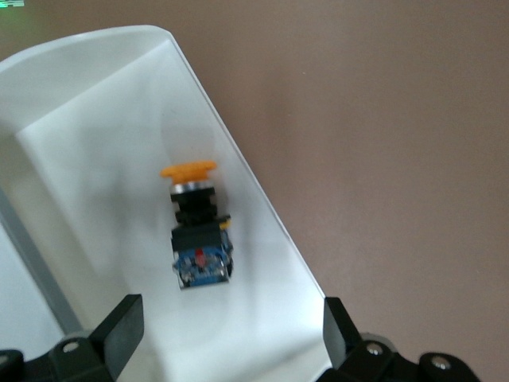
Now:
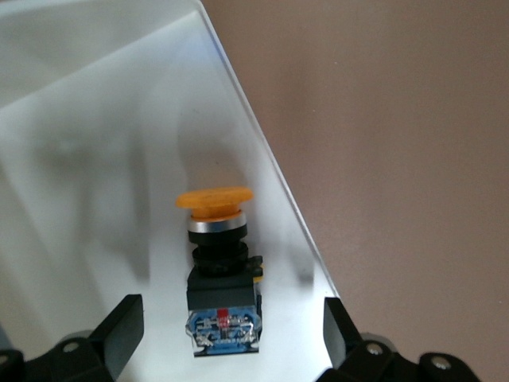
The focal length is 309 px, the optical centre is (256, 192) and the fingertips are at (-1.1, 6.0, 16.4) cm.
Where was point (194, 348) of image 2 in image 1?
[180, 283]
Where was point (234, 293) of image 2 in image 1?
[206, 236]
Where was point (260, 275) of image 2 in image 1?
[224, 222]
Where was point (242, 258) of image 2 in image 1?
[211, 211]
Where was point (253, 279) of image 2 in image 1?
[219, 225]
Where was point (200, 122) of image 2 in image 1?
[176, 118]
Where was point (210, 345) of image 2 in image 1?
[191, 279]
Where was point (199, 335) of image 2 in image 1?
[183, 272]
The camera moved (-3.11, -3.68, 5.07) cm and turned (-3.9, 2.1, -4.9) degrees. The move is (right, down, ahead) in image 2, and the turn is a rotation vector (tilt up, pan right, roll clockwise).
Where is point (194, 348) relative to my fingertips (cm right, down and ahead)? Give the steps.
Same point in image 1: (180, 283)
Lens distortion: small
Without the rotation = (180, 283) rotated by (3.9, -2.1, 4.9) degrees = (163, 254)
Parallax in y = 254 - 348 = -94 px
Pixels from centre = 254 - 192 = 62 px
Depth = (focal length * move down - pixels from centre * move ahead) / parallax = (309 * (-3.68) - 62 * 5.07) / (-94) = (-1137.12 - 314.34) / (-94) = -1451.46 / (-94) = 15.4 cm
Right of the camera = (x - centre x) * depth / focal length = (194 - 256) * 15.4 / 309 = -3.1 cm
Down from the camera = (y - centre y) * depth / focal length = (348 - 192) * 15.4 / 309 = 7.8 cm
Offset = (right, down, depth) - fingertips = (-3.1, 7.8, 15.4) - (-1.1, 6.0, 16.4) = (-2.0, 1.8, -1.0) cm
Is that point where the fingertips would close? maybe
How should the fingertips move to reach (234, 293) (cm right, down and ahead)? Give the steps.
Same point in image 1: (206, 236)
Lens distortion: small
Without the rotation = (206, 236) rotated by (3.9, -2.1, 4.9) degrees = (192, 210)
Parallax in y = 210 - 293 = -83 px
Pixels from centre = 210 - 192 = 18 px
Depth = (focal length * move down - pixels from centre * move ahead) / parallax = (309 * (-3.68) - 18 * 5.07) / (-83) = (-1137.12 - 91.26) / (-83) = -1228.38 / (-83) = 14.8 cm
Right of the camera = (x - centre x) * depth / focal length = (234 - 256) * 14.8 / 309 = -1.1 cm
Down from the camera = (y - centre y) * depth / focal length = (293 - 192) * 14.8 / 309 = 4.8 cm
Offset = (right, down, depth) - fingertips = (-1.1, 4.8, 14.8) - (-1.1, 6.0, 16.4) = (0.0, -1.2, -1.6) cm
Is that point where the fingertips would close? maybe
